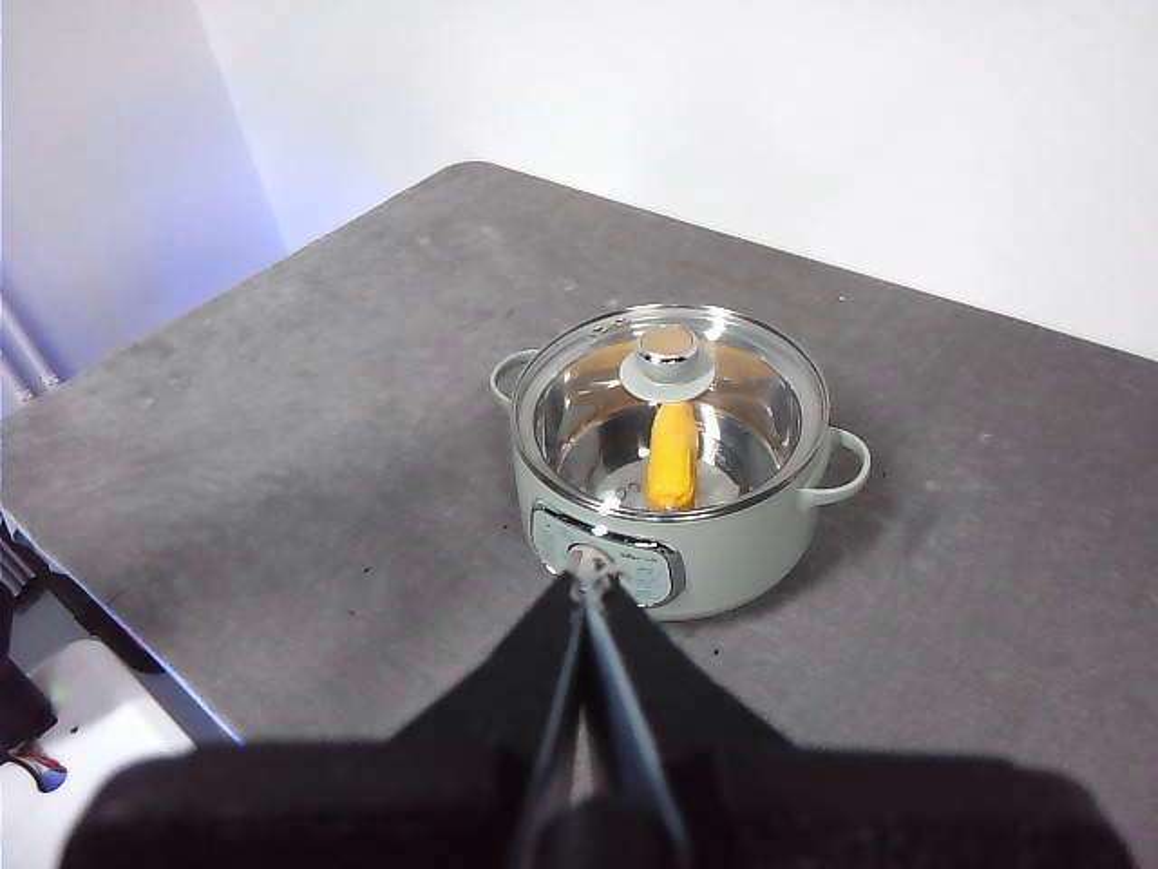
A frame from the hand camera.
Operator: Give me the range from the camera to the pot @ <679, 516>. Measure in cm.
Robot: about 53.8 centimeters
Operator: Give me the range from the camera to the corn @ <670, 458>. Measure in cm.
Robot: about 62.9 centimeters
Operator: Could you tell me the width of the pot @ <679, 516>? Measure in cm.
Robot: about 24.4 centimeters
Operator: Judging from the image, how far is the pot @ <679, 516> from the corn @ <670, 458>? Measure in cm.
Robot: about 9.8 centimeters
